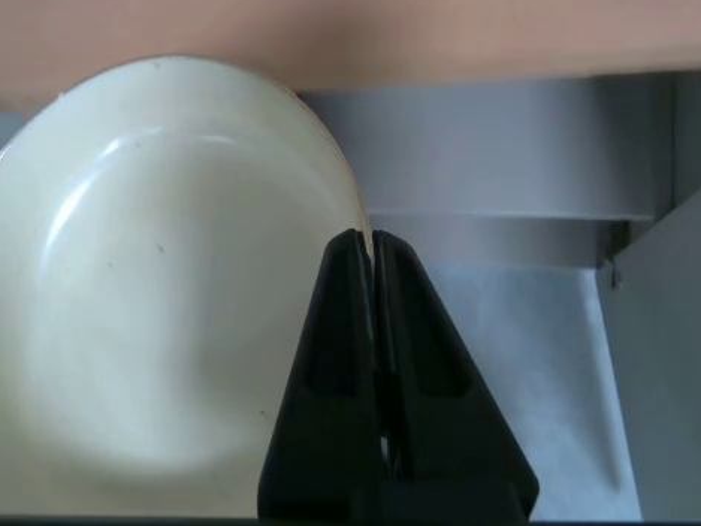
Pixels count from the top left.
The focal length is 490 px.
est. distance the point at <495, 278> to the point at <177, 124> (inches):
34.2
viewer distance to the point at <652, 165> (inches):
21.5
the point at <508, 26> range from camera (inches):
9.3
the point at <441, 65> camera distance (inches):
9.4
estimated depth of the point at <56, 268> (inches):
6.9
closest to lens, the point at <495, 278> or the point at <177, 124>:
point at <177, 124>
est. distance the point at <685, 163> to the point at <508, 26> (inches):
15.2
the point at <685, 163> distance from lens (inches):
20.2
